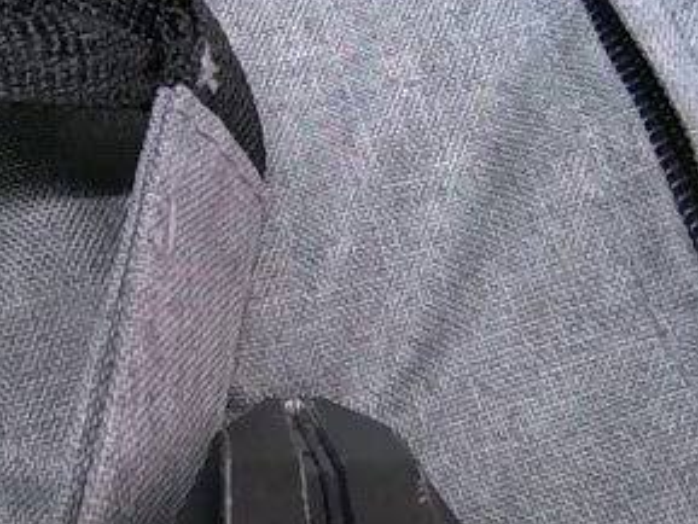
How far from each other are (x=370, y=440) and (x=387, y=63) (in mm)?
55

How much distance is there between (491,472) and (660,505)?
0.051 feet

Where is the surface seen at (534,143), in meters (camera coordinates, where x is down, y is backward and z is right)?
(-0.013, -0.110, 0.020)

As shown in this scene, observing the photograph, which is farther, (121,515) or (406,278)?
(406,278)

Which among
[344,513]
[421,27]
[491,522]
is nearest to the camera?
[344,513]

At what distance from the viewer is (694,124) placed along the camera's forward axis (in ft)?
0.352

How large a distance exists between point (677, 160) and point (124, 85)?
58 mm

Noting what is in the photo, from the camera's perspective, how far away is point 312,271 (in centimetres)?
10.2

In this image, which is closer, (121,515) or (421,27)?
(121,515)

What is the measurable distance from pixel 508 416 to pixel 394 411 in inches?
0.50

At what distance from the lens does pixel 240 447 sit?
77 mm

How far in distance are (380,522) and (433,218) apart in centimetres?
4.4

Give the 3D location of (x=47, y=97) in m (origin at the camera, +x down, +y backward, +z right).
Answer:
(-0.016, -0.092, -0.030)

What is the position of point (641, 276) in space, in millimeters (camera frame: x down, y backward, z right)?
(2, -102, 30)

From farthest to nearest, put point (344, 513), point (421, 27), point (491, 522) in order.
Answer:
point (421, 27) → point (491, 522) → point (344, 513)

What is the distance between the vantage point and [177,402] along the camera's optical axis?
8.4 cm

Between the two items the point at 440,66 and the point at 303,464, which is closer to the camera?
the point at 303,464

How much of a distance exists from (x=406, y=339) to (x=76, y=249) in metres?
0.037

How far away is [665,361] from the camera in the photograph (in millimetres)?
99

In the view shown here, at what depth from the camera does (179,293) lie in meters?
0.088

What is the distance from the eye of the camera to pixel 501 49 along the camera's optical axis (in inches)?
4.57

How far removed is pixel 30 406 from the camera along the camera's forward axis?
0.307 ft

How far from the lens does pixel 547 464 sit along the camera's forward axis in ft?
0.310
